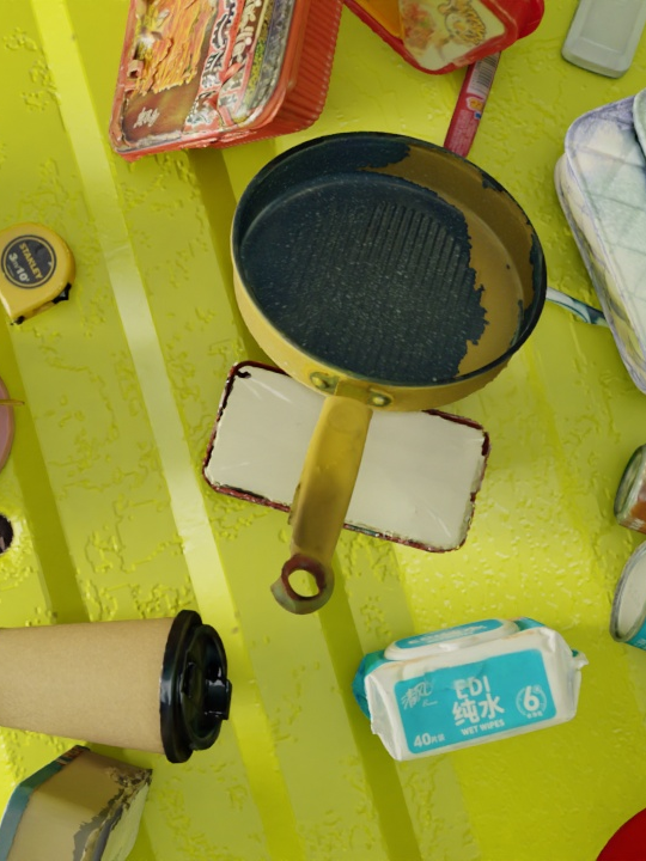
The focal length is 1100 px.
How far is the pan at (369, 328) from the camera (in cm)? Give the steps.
Edges: (278, 154), (330, 595)
True size ≈ 25.5 cm
Size in pixels = sqrt((330 - 278)^2 + (595 - 154)^2) = 444 px
Depth = focal length * true size / size in pixels = 1100 * 25.5 / 444 = 63.2 cm
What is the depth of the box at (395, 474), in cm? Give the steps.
Edges: (215, 422), (478, 493)
True size ≈ 16.9 cm
Size in pixels = sqrt((478 - 215)^2 + (493 - 422)^2) = 272 px
Depth = focal length * true size / size in pixels = 1100 * 16.9 / 272 = 68.3 cm
